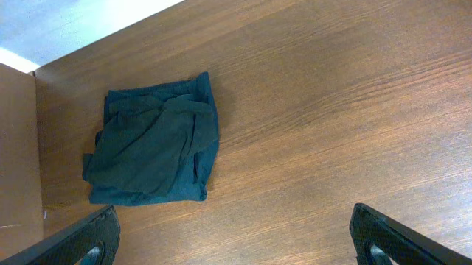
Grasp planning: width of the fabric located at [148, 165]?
approx. 23.8cm
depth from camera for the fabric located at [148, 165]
approx. 44.8cm
